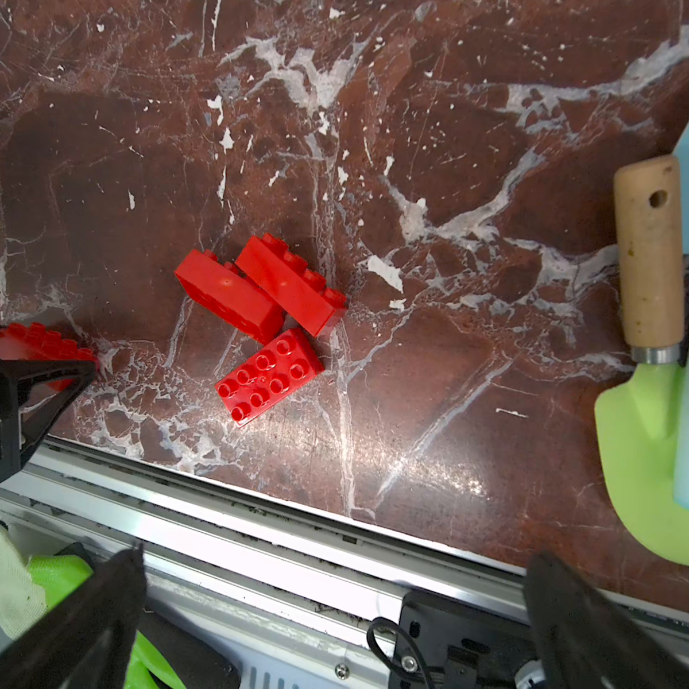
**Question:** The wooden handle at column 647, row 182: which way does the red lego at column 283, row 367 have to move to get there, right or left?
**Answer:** right

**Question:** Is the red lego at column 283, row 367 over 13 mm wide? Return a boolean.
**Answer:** true

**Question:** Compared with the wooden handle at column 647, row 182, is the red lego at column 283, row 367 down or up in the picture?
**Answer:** down

